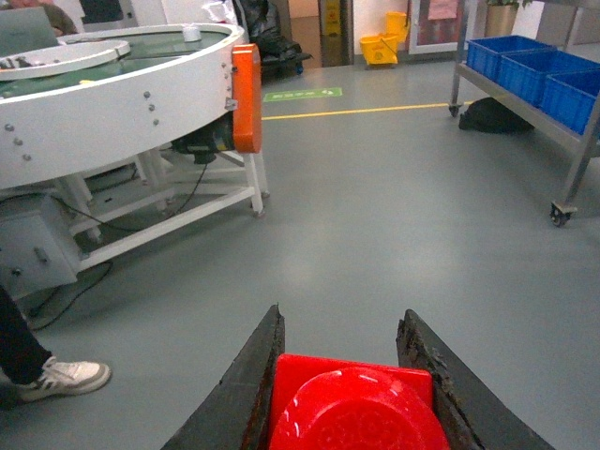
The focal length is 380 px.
depth from camera for the round stud located at <356, 408>
(in feet) Leave out the unit.
0.2

When you look at this photo, can you tell me which of the two, the spot at pixel <152, 98> or the spot at pixel <208, 409>, is positioned farther away from the camera that took it?
spot at pixel <152, 98>

In this picture, how far from the camera is the spot at pixel <270, 196> in feet? Leave out the unit.
7.0

Tell me the distance from the viewpoint to the spot at pixel <205, 124>. (in feet) Leave out the unit.
4.6

what depth is the spot at pixel <61, 359> at
(in feet) Leave out the unit.
4.4

Can you estimate how far the spot at pixel <173, 136> is from the round stud located at <356, 408> in feet? Leave out the unit.
4.5

Depth of the spot at pixel <173, 136> from the viewer in feet? Leave out the unit.
4.3

Find the distance between the spot at pixel <67, 247> and the camera. (in feet) Leave out the unit.
4.6

